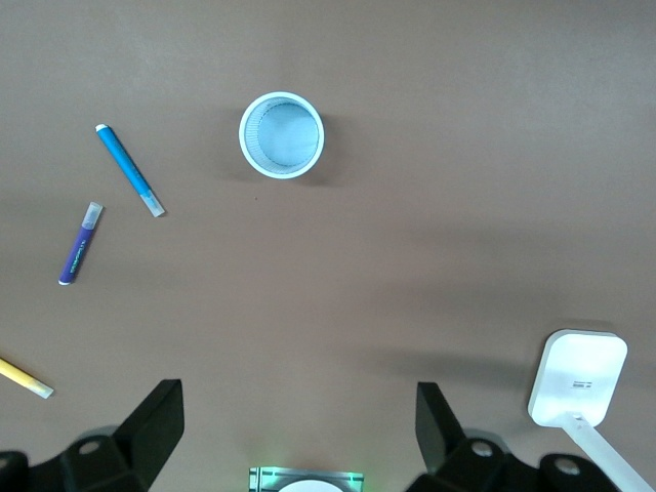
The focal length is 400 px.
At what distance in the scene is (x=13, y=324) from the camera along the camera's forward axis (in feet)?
1.935

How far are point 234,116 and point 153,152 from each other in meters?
0.119

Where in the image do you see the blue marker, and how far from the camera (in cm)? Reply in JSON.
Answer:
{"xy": [129, 170], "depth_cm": 51.7}

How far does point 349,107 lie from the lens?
19.90 inches

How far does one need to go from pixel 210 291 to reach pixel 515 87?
0.494 m

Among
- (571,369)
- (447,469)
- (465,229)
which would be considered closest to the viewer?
(447,469)

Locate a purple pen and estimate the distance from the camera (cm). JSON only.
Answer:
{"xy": [81, 245], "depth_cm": 54.5}

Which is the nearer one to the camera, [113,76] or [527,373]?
[113,76]

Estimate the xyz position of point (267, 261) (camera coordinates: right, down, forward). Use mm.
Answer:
(-90, 20, 564)

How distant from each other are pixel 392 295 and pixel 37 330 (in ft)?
1.756

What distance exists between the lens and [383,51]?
0.487m

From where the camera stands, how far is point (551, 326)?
59.7 cm

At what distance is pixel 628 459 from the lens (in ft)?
2.196

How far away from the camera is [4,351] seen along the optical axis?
0.602m

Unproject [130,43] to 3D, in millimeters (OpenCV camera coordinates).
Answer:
(-245, -250, 482)

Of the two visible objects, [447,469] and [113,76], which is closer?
[447,469]

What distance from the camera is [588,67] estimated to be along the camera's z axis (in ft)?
1.618

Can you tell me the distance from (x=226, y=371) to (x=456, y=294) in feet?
1.215

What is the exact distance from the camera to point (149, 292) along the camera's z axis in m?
0.576

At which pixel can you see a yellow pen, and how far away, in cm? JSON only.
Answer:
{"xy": [26, 378], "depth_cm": 60.8}

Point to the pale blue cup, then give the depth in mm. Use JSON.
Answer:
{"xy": [282, 136], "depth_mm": 512}
